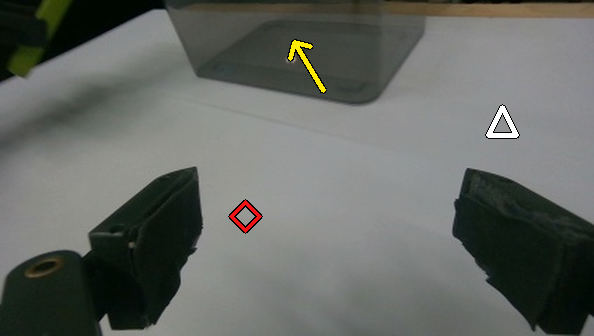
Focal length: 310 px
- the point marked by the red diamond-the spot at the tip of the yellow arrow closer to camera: The point marked by the red diamond.
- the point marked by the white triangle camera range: 8 in.
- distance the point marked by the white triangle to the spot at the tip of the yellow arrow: 6 in.
